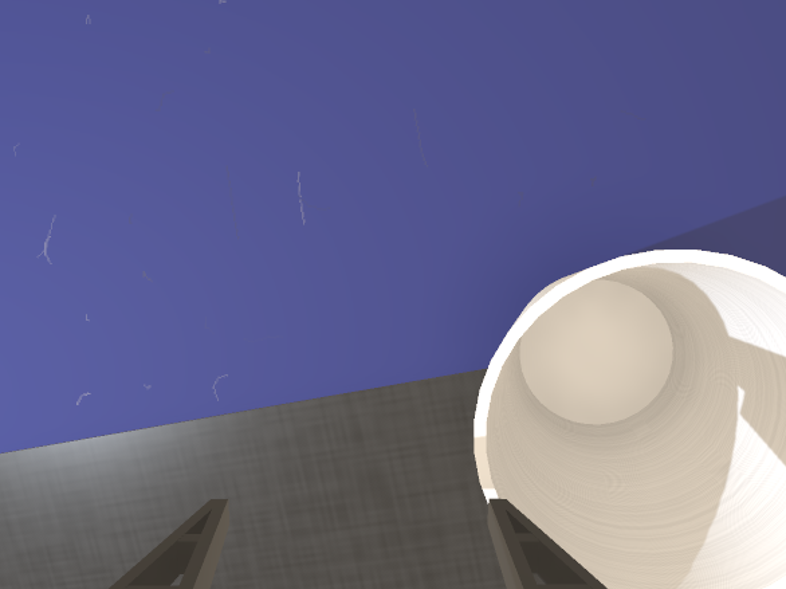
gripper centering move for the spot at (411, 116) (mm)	right by 21 and up by 96
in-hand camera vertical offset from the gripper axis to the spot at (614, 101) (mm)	up by 101
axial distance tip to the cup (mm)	83
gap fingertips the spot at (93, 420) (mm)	195
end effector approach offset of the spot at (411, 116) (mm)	137
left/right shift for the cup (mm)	right by 109
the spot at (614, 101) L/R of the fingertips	right
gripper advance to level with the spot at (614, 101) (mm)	123
